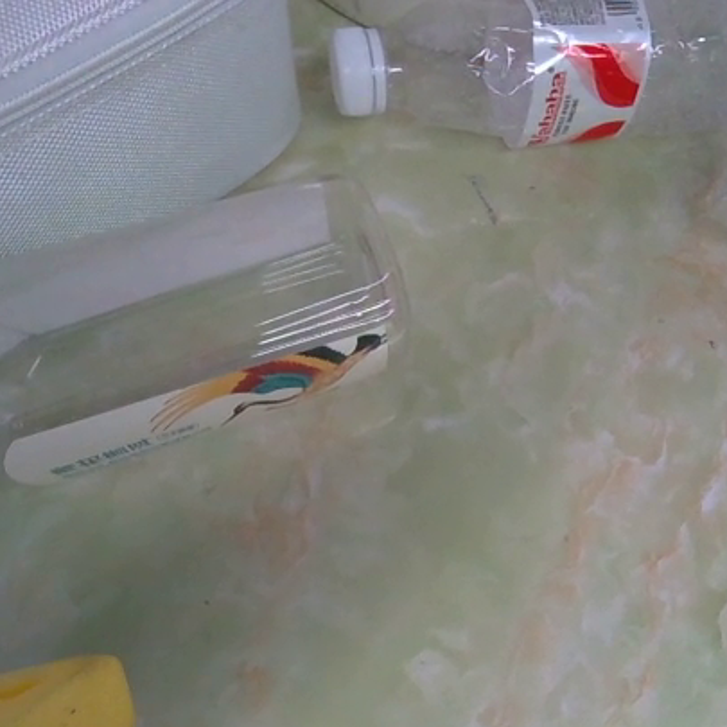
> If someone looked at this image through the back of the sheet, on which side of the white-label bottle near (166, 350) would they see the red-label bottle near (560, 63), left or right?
Left.
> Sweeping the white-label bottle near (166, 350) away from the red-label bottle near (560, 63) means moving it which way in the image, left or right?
Left.
